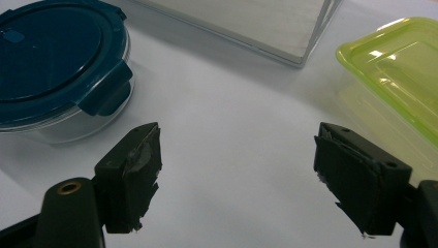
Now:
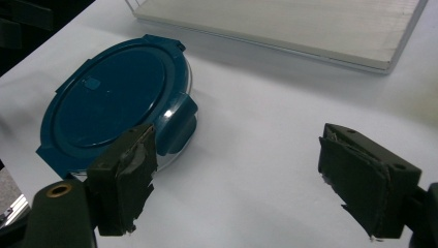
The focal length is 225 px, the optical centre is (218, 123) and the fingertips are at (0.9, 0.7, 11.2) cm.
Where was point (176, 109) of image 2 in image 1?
[109, 72]
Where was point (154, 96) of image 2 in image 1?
[87, 58]
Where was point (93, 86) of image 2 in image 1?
[15, 39]
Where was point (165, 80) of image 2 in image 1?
[101, 44]
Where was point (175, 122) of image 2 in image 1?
[106, 85]
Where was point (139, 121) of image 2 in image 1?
[68, 80]
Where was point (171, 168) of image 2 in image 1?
[103, 134]
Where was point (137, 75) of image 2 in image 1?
[71, 36]
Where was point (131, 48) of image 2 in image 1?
[66, 6]
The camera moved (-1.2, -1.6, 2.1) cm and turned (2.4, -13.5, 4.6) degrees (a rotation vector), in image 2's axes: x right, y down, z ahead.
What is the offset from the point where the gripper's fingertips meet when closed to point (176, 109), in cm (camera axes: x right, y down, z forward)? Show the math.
In image 1: (109, 72)
Lens distortion: small
Without the rotation = (109, 72) rotated by (-2.4, 13.5, -4.6) degrees = (166, 92)
Disparity in y = 92 - 109 = -17 px
Pixels from centre = 92 - 123 = -31 px
Depth = (focal length * move down - pixels from centre * move ahead) / disparity = (225 * (-1.6) - (-31) * 2.1) / (-17) = (-360 - (-65.1)) / (-17) = -294.9 / (-17) = 17.3 cm
Right of the camera = (x - centre x) * depth / focal length = (176 - 218) * 17.3 / 225 = -3.2 cm
Down from the camera = (y - centre y) * depth / focal length = (109 - 123) * 17.3 / 225 = -1.1 cm
From the fingertips = (right, down, depth) - fingertips = (-3.2, -1.1, 17.3) - (0.9, 0.7, 11.2) = (-4.1, -1.8, 6.1) cm
Between the fingers? no
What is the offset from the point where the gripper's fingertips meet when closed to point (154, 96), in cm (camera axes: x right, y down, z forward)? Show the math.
In image 1: (87, 58)
Lens distortion: small, but there's too little parallax to triangulate reliably
Depth ≈ 17.9 cm
Right of the camera = (x - centre x) * depth / focal length = (154 - 218) * 17.9 / 225 = -5.1 cm
Down from the camera = (y - centre y) * depth / focal length = (96 - 123) * 17.9 / 225 = -2.1 cm
From the fingertips = (right, down, depth) - fingertips = (-5.1, -2.1, 17.9) - (0.9, 0.7, 11.2) = (-6.0, -2.8, 6.7) cm
Between the fingers? no
